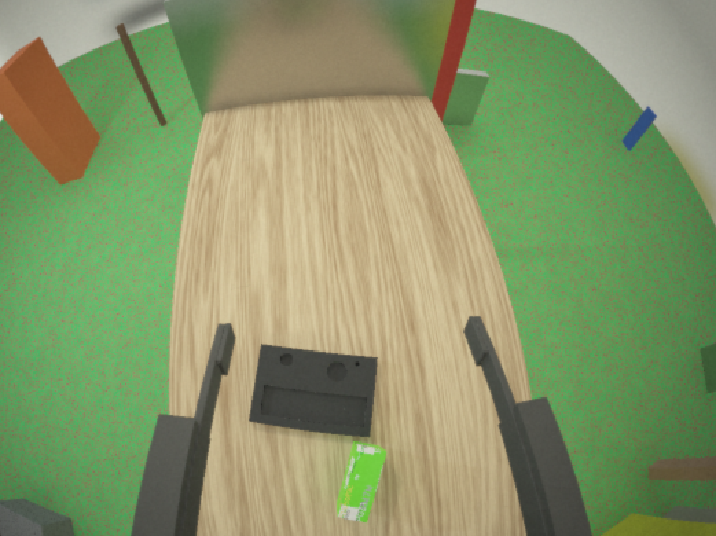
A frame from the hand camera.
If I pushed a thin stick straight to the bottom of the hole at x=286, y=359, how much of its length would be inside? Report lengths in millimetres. 7 mm
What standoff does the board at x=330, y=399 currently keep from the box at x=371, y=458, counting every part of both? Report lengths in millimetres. 7 mm
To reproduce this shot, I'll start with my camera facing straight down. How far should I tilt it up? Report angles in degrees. 26°
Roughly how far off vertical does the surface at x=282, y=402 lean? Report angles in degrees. 90°
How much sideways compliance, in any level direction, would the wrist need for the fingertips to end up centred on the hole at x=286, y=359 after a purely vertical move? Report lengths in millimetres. 76 mm
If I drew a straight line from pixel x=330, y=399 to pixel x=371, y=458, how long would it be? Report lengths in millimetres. 101 mm
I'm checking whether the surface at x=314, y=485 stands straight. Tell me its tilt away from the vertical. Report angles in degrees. 90°
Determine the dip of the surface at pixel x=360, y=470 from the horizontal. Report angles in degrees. 1°
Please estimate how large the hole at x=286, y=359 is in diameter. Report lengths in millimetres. 17 mm
